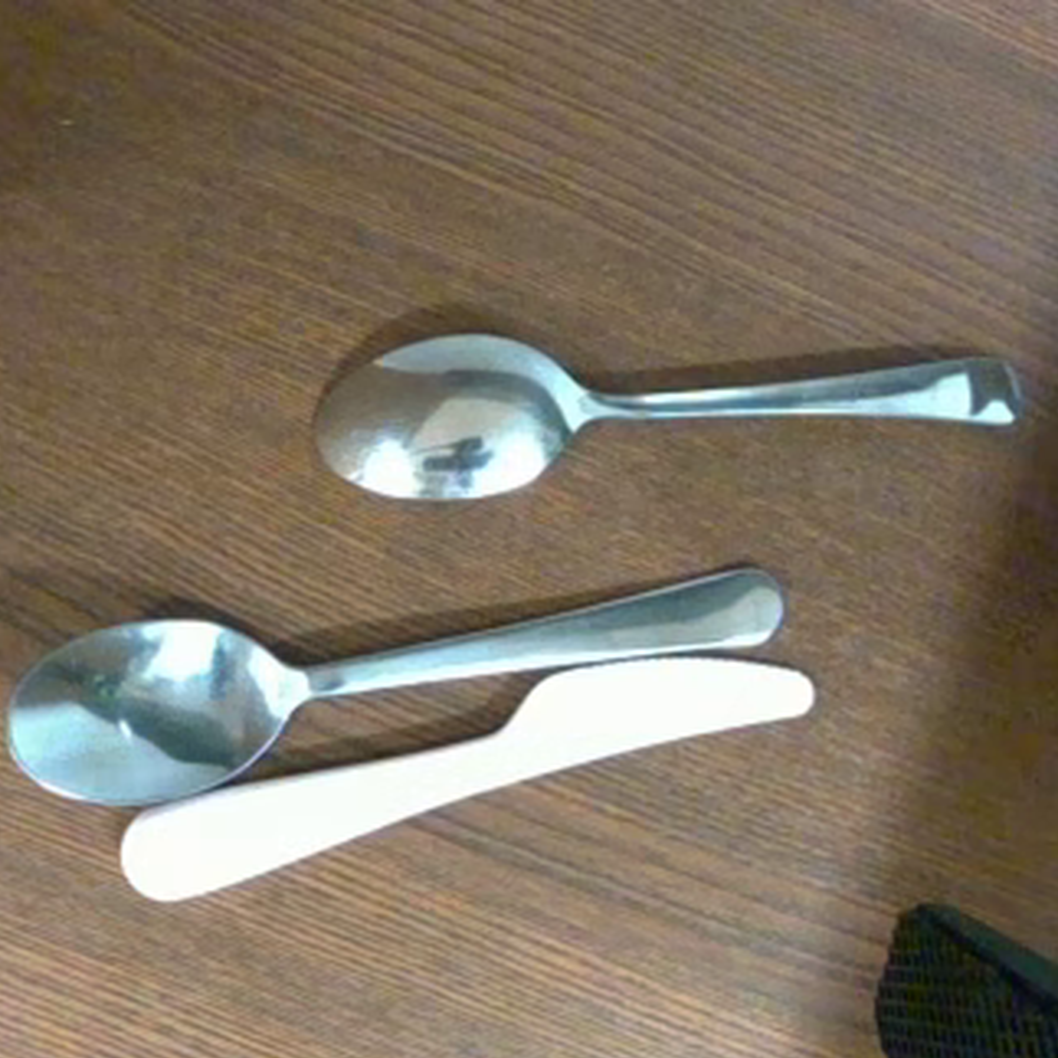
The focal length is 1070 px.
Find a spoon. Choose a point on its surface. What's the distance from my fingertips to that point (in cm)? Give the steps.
Where the fingertips would meet: at (378, 970), depth ≈ 9.5 cm
Spoon: at (155, 705), depth ≈ 24.1 cm
Ahead = object depth - fingertip depth = 24.1 - 9.5 = 14.6 cm
Right of the fingertips ≈ -5.2 cm
Down from the fingertips ≈ -0.8 cm
Total distance = √(ahead² + right² + down²) = √(14.6² + (-5.2)² + (-0.8)²) = 15.5 cm
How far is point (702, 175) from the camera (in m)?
0.29
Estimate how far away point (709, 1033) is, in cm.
26.1
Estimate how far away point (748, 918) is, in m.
0.27
